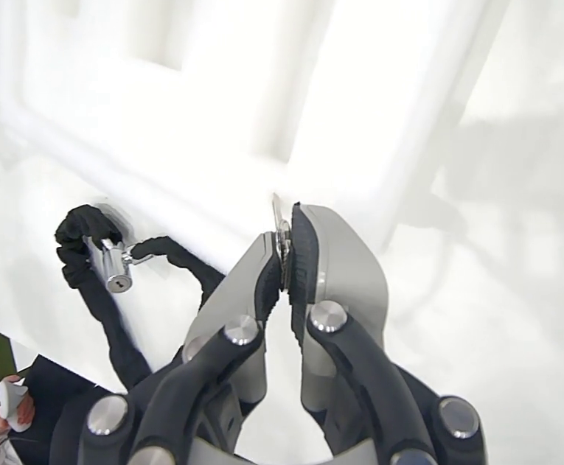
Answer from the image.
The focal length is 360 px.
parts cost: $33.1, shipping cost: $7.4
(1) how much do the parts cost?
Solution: $33.1
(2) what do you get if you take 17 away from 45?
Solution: 45 minus 17 is 28.
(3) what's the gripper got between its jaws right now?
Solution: it's pinching a small, thin piece of shiny metal that looks like a key.
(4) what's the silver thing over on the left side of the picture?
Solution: a padlock
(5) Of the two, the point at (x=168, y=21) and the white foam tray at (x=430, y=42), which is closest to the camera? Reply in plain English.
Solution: Pretty sure it's the white foam tray at (x=430, y=42).
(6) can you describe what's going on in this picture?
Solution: a grey and black gripper is pinching a small metal piece over a bright white surface, with a big white tray-like thing at the top. on the left, black fingers are holding a silver padlock. a bit of someone's hand shows in the bottom left corner.
